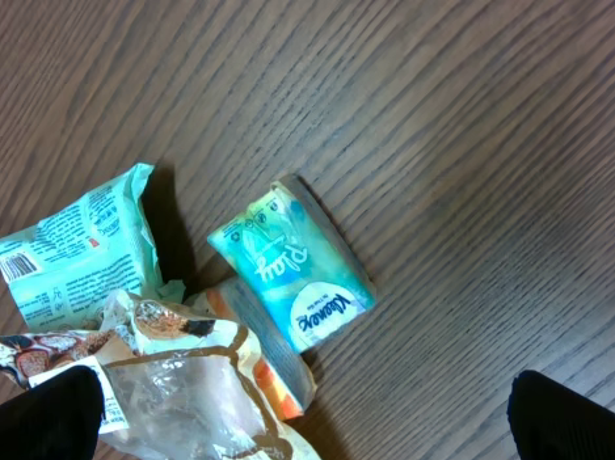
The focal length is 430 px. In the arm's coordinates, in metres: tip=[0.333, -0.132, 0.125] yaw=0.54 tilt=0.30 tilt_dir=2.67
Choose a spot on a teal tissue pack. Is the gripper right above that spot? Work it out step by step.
Teal tissue pack: pixel (291, 283)
Spot straight below the gripper: (346, 272)
Error right in the picture ≈ -0.025 m
Error up in the picture ≈ -0.007 m
Picture right, in the arm's axes = (cos(yaw), sin(yaw)) = (cos(0.54), sin(0.54)) = (0.858, 0.514)
Picture up, in the arm's axes = (-sin(yaw), cos(yaw)) = (-0.514, 0.858)
Move = error right × picture right + error up × picture up = -0.025 × (0.858, 0.514) + (-0.007) × (-0.514, 0.858) = (-0.018, -0.019) m
Goal = tip + move = (0.333, -0.132) + (-0.018, -0.019) = (0.315, -0.151) m
Distance to move = √((-0.018)² + (-0.019)²) = 0.026 m
Lined up (within 0.02 m)? 0.026 ≥ 0.02, so no
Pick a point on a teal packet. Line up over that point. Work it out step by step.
Teal packet: pixel (70, 249)
Spot straight below the gripper: (346, 272)
Error right in the picture ≈ -0.149 m
Error up in the picture ≈ 0.003 m
Picture right, in the arm's axes = (cos(yaw), sin(yaw)) = (cos(0.54), sin(0.54)) = (0.858, 0.514)
Picture up, in the arm's axes = (-sin(yaw), cos(yaw)) = (-0.514, 0.858)
Move = error right × picture right + error up × picture up = -0.149 × (0.858, 0.514) + 0.003 × (-0.514, 0.858) = (-0.129, -0.074) m
Goal = tip + move = (0.333, -0.132) + (-0.129, -0.074) = (0.204, -0.206) m
Distance to move = √((-0.129)² + (-0.074)²) = 0.149 m
Lined up already (within 0.02 m)? 0.149 ≥ 0.02, so no
